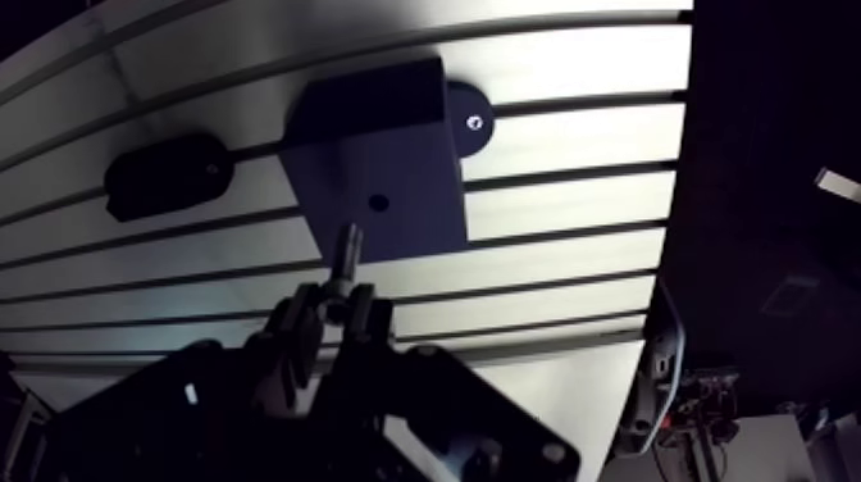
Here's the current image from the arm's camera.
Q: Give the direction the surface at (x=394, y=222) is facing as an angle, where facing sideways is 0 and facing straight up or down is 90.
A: 89°.
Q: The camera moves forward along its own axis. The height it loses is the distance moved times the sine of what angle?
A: 47°.
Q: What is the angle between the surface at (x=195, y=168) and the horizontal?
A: 19°.
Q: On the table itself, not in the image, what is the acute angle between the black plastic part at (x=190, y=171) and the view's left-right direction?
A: 9°.
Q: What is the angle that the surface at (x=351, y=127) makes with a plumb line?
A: 3°.
